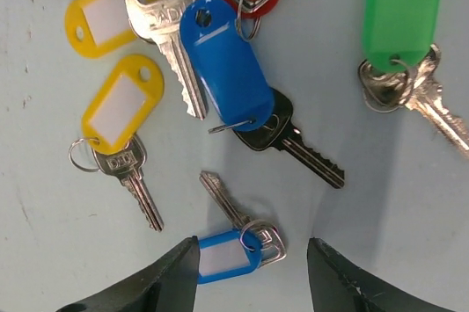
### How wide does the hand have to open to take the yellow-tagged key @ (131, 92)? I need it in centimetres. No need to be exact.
2 centimetres or so.

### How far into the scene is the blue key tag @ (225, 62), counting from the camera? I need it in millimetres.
I'd estimate 124 millimetres.

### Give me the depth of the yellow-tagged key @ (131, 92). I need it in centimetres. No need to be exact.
Around 14 centimetres.

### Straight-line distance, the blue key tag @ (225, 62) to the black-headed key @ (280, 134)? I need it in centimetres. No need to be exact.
Roughly 3 centimetres.

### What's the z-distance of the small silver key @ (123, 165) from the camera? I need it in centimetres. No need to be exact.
I'd estimate 16 centimetres.

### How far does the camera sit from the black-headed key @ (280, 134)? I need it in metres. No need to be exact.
0.14 metres or so.

